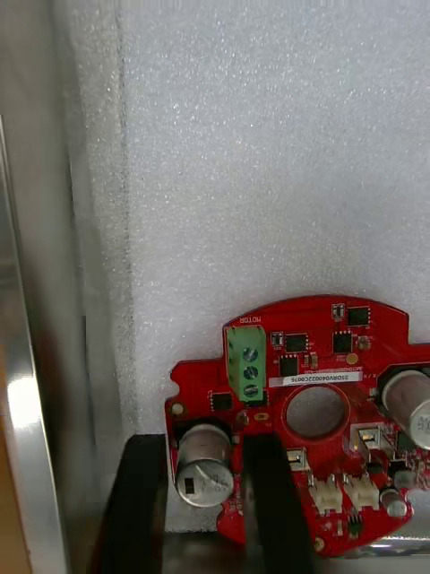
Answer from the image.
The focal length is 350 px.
> Estimate the offset from the camera to the silver cylindrical component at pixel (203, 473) in centimetres, expressed along x right, y up, z backward.
(-0.1, -5.2, -9.3)
